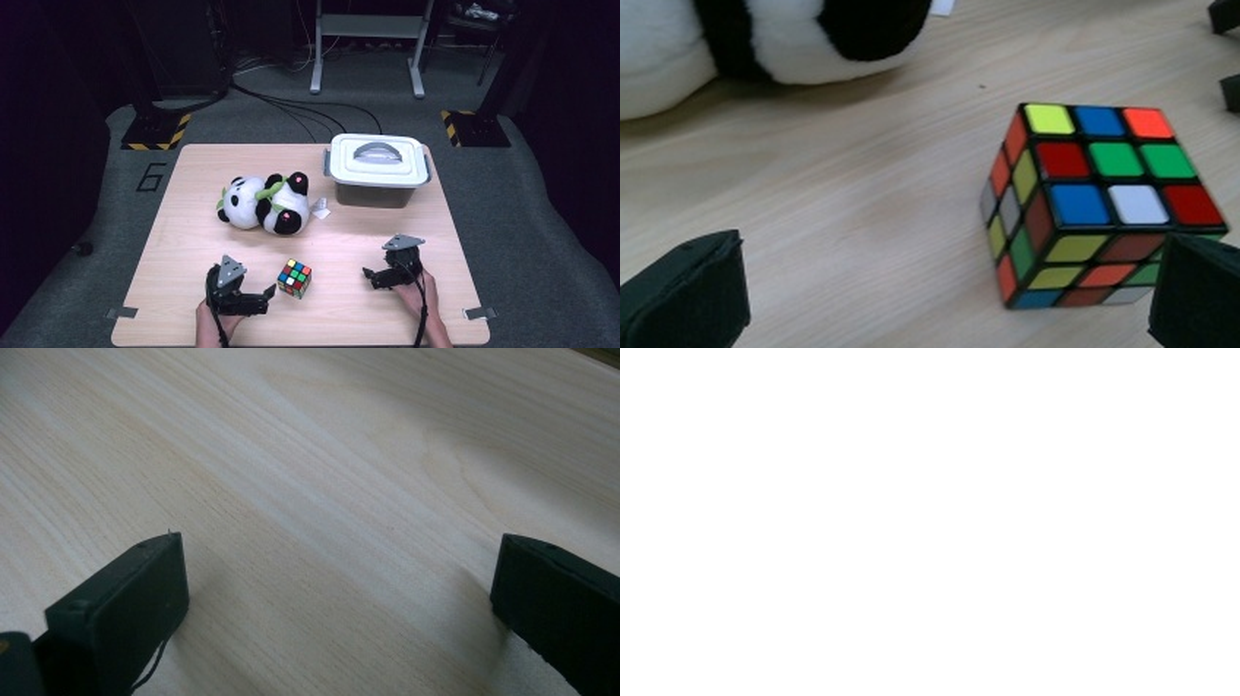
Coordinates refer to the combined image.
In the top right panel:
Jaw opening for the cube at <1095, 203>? 83 mm.
